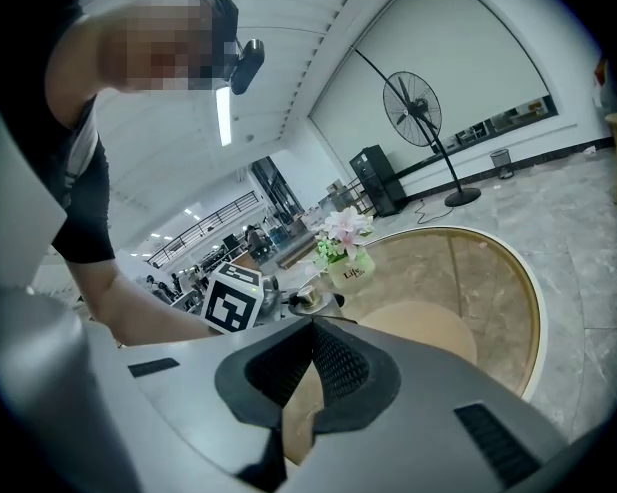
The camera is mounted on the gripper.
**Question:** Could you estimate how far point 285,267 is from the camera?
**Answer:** 312.9 cm

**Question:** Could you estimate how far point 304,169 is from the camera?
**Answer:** 388.4 cm

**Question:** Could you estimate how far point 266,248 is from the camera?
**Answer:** 437.0 cm

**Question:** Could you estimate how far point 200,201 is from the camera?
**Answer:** 402.5 cm

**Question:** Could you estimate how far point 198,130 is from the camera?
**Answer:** 185.2 cm

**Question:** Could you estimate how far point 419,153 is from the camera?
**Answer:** 174.0 cm

